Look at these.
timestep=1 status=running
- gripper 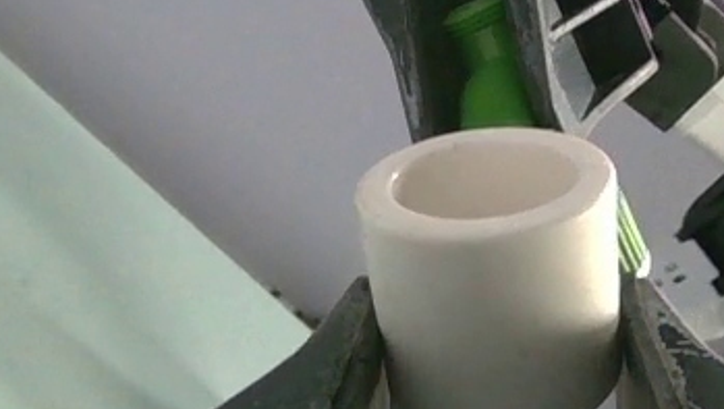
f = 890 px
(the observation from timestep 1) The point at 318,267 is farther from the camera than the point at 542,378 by 82 centimeters.
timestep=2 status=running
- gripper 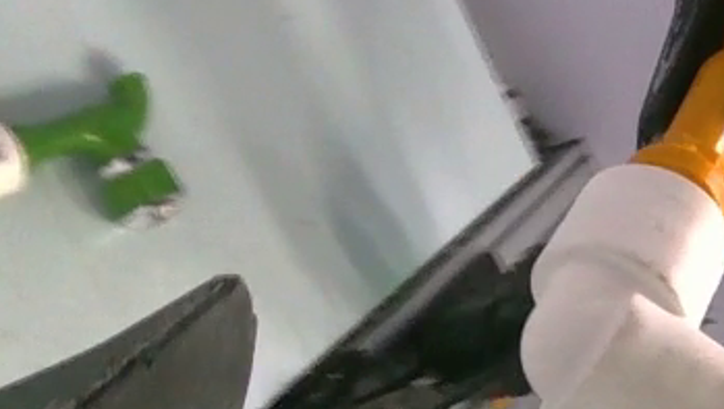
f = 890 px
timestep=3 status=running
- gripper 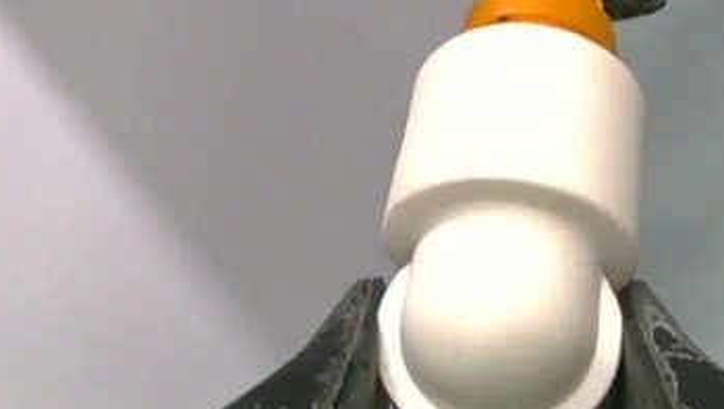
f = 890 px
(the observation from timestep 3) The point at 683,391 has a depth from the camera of 9 centimeters.
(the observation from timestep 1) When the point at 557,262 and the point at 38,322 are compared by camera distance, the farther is the point at 38,322.
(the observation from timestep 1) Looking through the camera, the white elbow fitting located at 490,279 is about 10 centimeters away.
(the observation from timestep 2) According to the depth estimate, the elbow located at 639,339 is 16 centimeters from the camera.
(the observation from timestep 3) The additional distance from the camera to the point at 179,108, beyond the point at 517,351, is 70 centimeters.
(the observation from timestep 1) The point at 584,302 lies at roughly 11 centimeters from the camera.
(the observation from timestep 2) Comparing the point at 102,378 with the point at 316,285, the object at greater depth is the point at 316,285.
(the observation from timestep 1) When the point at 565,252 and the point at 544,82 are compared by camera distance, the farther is the point at 544,82.
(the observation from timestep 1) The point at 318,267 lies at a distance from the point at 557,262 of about 83 centimeters.
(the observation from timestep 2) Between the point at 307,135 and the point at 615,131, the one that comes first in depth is the point at 307,135.
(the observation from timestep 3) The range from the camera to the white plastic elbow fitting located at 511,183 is 12 centimeters.
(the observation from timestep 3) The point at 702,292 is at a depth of 69 centimeters.
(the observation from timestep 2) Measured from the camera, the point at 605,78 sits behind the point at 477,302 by 19 centimeters.
